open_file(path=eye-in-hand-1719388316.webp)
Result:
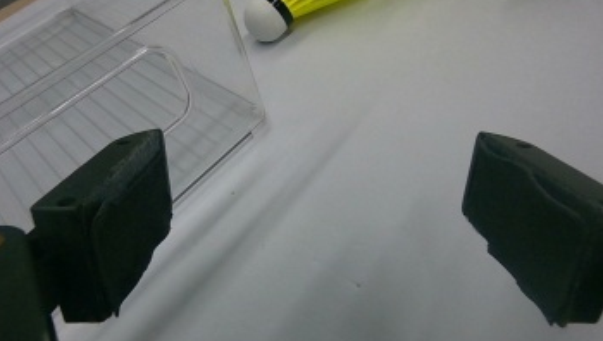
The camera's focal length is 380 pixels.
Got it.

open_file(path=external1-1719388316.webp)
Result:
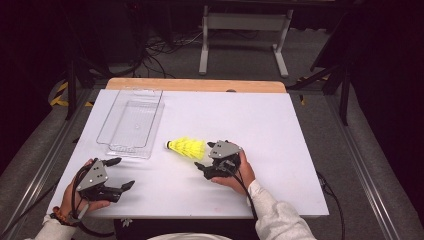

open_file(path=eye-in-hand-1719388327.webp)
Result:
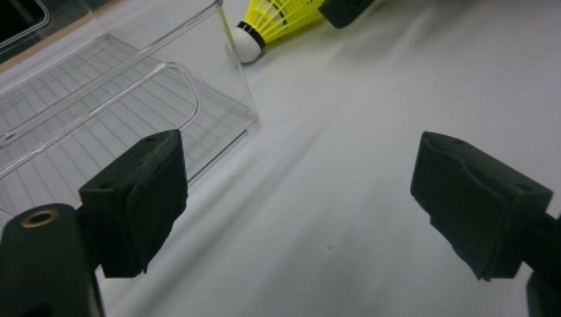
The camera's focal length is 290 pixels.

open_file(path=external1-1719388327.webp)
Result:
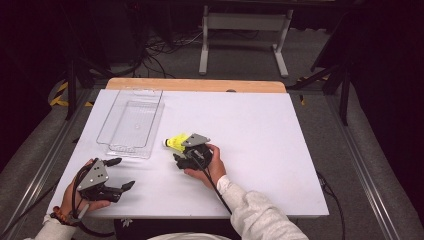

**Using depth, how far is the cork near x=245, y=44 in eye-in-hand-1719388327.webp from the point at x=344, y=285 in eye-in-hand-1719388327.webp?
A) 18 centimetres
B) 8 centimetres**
A

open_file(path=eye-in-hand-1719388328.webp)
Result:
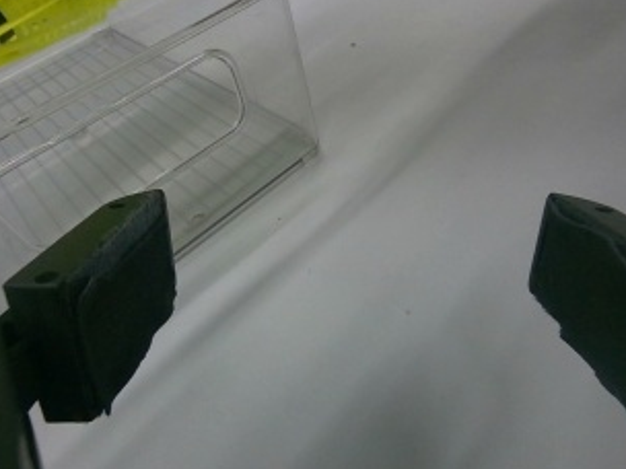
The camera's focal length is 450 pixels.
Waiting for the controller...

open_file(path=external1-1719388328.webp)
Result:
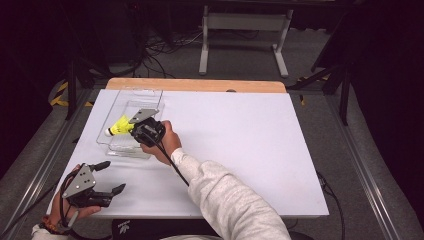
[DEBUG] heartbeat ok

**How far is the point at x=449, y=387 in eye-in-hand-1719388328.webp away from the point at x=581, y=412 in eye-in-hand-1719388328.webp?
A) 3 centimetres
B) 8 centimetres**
A

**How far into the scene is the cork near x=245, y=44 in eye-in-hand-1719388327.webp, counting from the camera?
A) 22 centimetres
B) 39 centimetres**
A

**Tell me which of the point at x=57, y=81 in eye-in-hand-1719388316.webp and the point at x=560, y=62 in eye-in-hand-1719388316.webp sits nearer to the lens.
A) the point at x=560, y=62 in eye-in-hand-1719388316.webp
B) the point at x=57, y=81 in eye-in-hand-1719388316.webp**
B

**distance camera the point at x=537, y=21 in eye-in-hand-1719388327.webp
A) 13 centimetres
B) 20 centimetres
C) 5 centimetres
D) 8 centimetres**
B

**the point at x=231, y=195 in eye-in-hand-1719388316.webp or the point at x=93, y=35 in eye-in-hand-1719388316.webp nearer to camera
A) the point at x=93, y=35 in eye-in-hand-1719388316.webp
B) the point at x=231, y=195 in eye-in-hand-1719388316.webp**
B

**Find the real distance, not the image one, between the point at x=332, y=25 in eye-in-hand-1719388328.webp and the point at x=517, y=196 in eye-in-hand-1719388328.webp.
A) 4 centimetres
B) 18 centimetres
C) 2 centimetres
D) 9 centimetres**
B

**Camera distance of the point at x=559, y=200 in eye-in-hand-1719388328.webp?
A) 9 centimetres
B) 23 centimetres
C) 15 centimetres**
A

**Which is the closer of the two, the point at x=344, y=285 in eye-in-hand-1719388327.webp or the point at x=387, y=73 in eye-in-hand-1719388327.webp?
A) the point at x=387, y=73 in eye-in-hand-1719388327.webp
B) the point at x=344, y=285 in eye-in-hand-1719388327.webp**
B

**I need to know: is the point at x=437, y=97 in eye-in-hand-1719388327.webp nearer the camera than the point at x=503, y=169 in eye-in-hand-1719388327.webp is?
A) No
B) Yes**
A

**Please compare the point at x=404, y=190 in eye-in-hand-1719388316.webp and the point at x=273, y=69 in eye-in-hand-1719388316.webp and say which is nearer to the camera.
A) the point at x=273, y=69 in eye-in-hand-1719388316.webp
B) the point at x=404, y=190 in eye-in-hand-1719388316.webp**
B

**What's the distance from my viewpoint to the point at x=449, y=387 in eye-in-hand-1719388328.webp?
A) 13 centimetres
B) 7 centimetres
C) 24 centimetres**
A

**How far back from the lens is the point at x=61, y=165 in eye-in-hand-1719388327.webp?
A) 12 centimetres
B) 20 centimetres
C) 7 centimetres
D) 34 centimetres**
B

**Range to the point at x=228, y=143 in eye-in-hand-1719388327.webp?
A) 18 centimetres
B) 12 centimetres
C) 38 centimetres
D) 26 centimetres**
A

